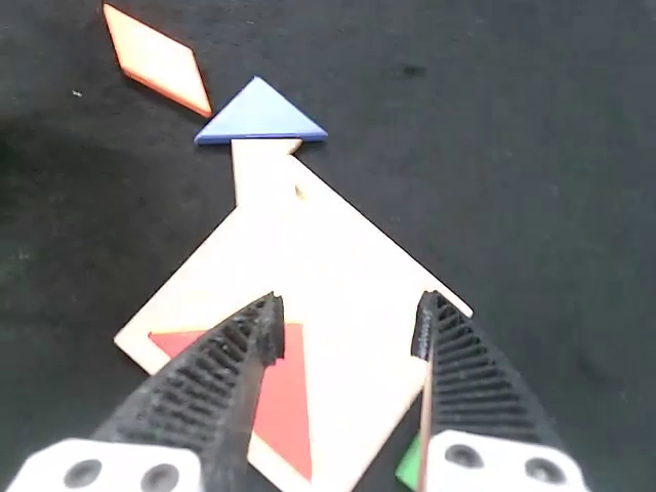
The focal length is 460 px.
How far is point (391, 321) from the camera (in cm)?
23.6
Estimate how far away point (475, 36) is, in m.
0.29
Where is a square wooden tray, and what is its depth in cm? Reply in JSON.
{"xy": [338, 256], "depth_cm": 24.0}
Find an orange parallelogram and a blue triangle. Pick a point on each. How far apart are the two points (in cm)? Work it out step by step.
Orange parallelogram: at (155, 58), depth ≈ 24.8 cm
Blue triangle: at (262, 117), depth ≈ 24.9 cm
Gap across the image ≈ 6.5 cm
Depth gap = 24.9 − 24.8 = 0.1 cm
Distance = √(gap across the image² + depth gap²) = √(6.5² + 0.1²) = 6.5 cm
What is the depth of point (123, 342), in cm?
21.6
